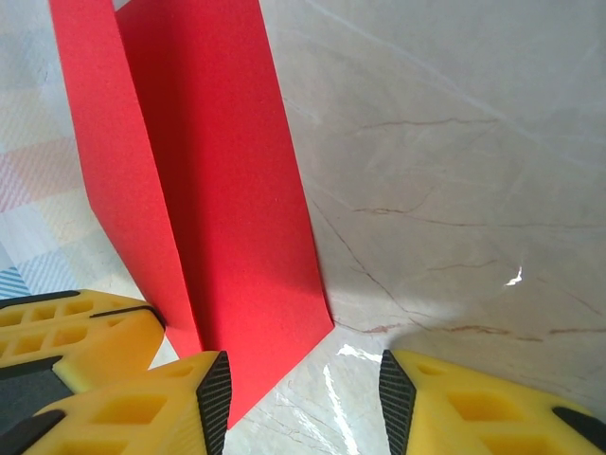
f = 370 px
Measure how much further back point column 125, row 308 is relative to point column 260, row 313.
30 mm.
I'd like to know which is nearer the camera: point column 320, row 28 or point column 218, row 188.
Point column 320, row 28.
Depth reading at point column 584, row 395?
63 mm.
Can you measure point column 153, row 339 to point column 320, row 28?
128 mm.
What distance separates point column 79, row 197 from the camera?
204 mm.
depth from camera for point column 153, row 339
146 mm.
